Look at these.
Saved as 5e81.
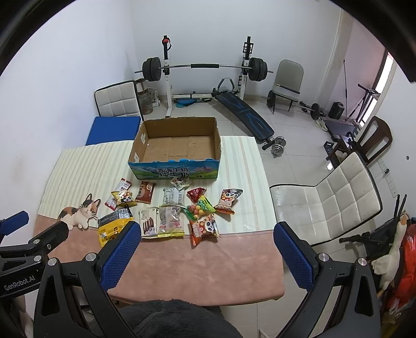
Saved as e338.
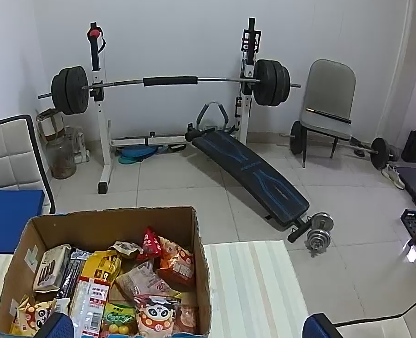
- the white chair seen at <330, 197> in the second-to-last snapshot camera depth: 81 centimeters
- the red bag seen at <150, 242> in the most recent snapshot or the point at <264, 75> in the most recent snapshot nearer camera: the red bag seen at <150, 242> in the most recent snapshot
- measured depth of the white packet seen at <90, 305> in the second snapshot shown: 48 centimeters
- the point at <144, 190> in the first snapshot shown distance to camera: 58 centimeters
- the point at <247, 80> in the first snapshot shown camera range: 225 centimeters
